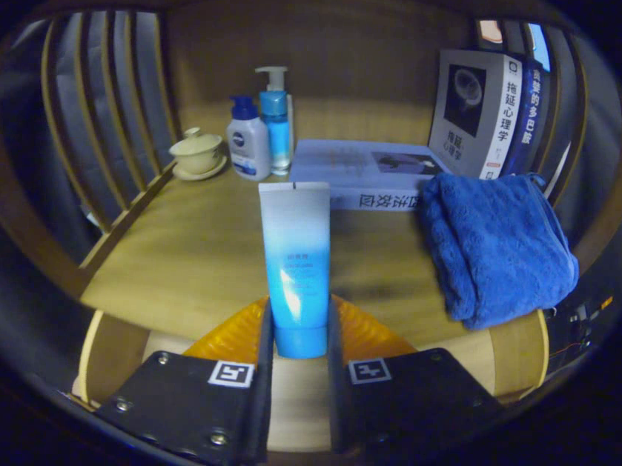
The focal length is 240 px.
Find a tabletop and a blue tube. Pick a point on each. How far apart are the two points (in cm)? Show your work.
Tabletop: at (191, 251), depth ≈ 23.6 cm
Blue tube: at (296, 258), depth ≈ 11.8 cm
Gap across the image ≈ 11.6 cm
Depth gap = 23.6 - 11.8 = 11.8 cm
Straight-line distance = √(gap across the image² + depth gap²) = √(11.6² + 11.8²) = 16.5 cm
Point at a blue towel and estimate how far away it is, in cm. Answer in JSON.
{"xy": [495, 251], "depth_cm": 14.6}
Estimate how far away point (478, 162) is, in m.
0.24
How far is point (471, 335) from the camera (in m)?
0.14
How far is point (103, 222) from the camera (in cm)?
21.9
